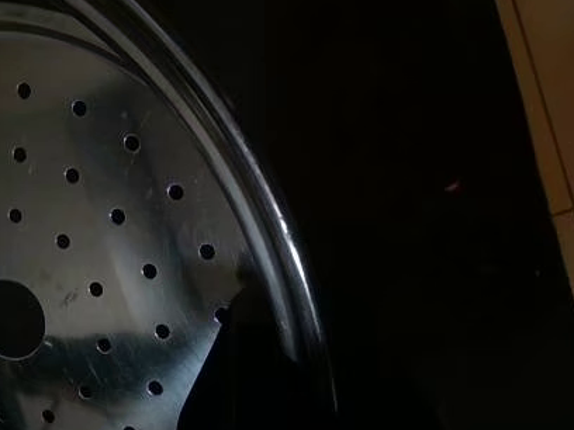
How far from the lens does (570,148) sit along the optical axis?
0.58 meters

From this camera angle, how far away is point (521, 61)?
0.57 meters

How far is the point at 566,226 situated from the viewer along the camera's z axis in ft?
1.91

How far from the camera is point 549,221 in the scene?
57.7 cm

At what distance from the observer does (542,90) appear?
577 millimetres

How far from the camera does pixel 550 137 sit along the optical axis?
579 mm

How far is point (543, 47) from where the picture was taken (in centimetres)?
57.6

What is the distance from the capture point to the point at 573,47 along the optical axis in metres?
0.58

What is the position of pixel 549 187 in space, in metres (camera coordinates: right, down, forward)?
(0.262, -0.028, 0.580)

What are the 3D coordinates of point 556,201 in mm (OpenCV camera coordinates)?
(269, -14, 581)

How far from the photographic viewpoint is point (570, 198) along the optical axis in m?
0.58
